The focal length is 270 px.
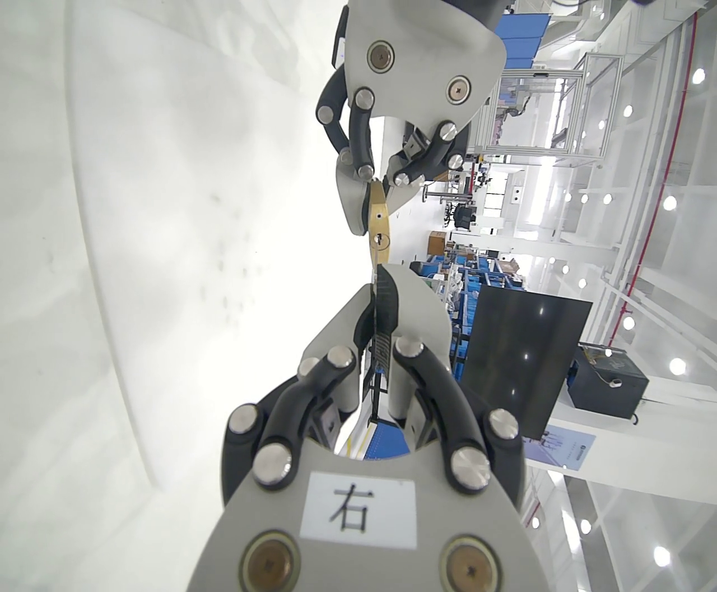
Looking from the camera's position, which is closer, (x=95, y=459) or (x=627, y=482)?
(x=95, y=459)

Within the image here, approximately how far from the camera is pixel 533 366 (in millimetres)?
1937

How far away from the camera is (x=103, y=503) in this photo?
0.496 ft

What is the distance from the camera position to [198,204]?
17.7cm

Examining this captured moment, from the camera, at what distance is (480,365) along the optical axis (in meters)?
2.09

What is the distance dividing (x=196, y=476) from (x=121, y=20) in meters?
0.31

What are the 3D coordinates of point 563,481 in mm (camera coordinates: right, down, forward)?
(4407, 4020, 5181)

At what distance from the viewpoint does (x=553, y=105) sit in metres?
2.51

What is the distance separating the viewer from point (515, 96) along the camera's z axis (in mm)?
2516

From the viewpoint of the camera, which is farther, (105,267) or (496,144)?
(496,144)

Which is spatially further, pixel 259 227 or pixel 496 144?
pixel 496 144

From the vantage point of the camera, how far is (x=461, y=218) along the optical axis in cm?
627.8

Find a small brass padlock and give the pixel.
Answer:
(379, 225)

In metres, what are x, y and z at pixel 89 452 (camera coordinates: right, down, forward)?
(-0.153, 0.095, 0.142)

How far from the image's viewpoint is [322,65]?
259mm

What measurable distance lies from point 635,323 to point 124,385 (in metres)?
6.92

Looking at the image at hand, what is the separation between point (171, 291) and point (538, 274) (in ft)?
25.88

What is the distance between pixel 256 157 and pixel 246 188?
2.7 centimetres
